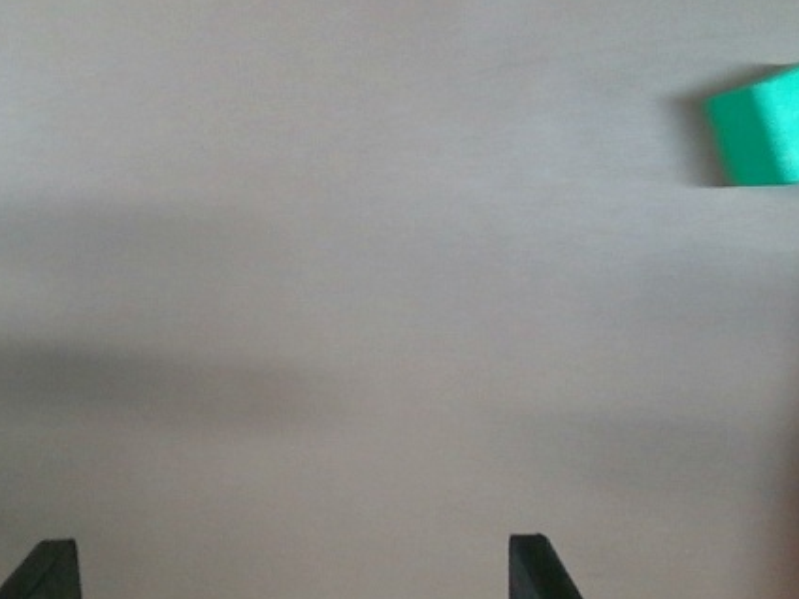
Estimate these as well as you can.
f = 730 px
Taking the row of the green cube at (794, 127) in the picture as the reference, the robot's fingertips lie below it.
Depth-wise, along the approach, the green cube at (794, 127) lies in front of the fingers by 17.3 centimeters.
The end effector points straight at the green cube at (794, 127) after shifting 21.5 centimeters to the right and 11.0 centimeters up.
